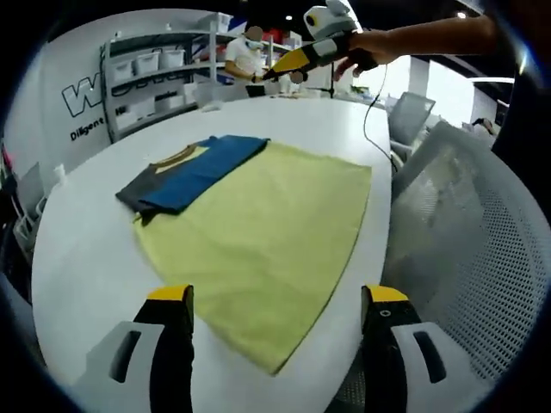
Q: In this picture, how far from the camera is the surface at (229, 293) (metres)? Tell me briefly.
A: 0.145 metres.
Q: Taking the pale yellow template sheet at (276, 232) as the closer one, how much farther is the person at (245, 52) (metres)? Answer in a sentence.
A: The person at (245, 52) is farther by 1.063 metres.
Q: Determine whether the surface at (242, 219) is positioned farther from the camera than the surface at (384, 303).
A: Yes.
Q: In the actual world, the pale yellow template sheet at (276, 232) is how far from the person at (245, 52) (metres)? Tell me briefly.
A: About 1.863 metres apart.
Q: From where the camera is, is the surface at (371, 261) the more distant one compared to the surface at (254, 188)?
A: No.
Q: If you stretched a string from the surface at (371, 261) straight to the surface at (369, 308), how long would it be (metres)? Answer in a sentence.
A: My estimate is 0.107 metres.
